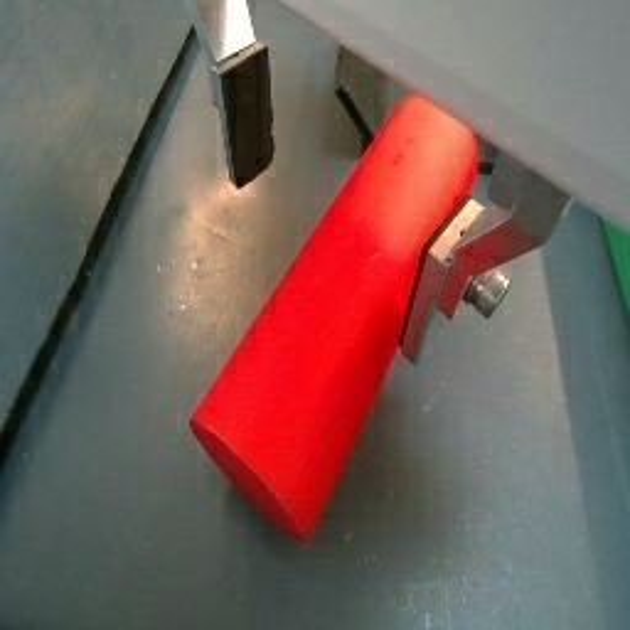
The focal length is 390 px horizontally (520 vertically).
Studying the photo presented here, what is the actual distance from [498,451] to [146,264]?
0.18 meters

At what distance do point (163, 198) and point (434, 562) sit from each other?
0.646 ft

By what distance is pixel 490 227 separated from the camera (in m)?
0.10

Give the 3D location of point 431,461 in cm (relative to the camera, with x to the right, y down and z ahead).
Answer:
(5.0, 4.4, 15.5)

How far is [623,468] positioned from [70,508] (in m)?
0.22

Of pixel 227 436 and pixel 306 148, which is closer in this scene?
pixel 227 436

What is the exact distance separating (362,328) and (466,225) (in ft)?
0.13

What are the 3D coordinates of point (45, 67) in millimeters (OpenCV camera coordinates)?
(-141, -100, 204)

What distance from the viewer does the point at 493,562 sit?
0.14 metres

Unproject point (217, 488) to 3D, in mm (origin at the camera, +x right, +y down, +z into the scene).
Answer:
(-36, 52, 153)

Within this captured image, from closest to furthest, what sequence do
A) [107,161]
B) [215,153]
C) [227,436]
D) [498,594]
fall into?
[227,436] → [498,594] → [107,161] → [215,153]

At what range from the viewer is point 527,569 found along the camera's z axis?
0.14 meters

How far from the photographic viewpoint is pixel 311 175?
229mm

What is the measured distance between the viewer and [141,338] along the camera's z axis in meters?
0.18

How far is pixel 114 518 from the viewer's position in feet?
0.49

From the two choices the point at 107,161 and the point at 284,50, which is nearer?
the point at 107,161

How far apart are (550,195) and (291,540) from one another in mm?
119

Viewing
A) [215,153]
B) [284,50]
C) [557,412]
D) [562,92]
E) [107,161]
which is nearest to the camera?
[562,92]

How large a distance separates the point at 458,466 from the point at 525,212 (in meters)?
0.09

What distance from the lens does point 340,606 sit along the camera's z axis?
0.13 m

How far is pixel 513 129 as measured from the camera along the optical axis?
60 millimetres

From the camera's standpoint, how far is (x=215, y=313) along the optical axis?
7.43 inches

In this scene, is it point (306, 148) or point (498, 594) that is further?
point (306, 148)
